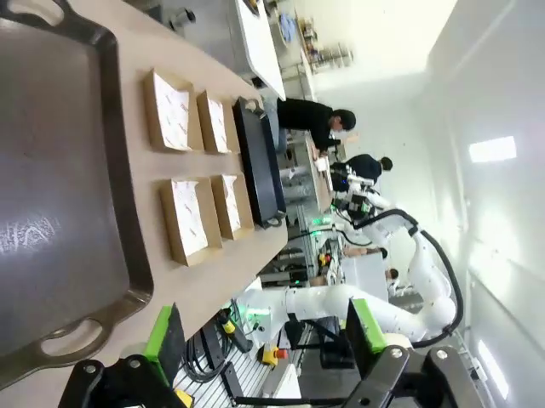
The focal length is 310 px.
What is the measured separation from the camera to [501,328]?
92.79 inches

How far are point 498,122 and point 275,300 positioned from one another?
2527mm

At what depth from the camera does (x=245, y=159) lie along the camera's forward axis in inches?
33.18

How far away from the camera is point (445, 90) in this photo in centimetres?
320.0

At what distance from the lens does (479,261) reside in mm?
2991

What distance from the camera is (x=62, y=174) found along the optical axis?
0.290 meters

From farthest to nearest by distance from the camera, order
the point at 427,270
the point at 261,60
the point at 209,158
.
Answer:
the point at 261,60 > the point at 427,270 > the point at 209,158

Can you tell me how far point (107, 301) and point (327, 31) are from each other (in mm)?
5062

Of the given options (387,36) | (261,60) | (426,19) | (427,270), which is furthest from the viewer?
(387,36)

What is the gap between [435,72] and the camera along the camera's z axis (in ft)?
11.010

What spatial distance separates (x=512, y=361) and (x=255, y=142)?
122.68 inches

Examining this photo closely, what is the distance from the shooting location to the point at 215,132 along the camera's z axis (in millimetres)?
645

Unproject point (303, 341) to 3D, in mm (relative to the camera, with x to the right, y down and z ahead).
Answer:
(390, 1643, 3535)

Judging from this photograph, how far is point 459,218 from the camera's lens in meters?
3.579

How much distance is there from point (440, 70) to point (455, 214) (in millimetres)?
2012

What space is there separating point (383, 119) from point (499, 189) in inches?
92.66

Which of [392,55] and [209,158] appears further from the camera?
[392,55]

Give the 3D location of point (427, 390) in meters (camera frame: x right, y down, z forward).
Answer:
(0.057, 0.068, 0.089)

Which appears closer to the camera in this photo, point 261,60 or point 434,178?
point 261,60

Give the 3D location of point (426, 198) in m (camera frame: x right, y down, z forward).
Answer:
(2.408, -0.144, 4.402)

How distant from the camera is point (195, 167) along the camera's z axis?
59.6 cm

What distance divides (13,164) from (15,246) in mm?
82

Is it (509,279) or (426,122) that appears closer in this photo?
(509,279)
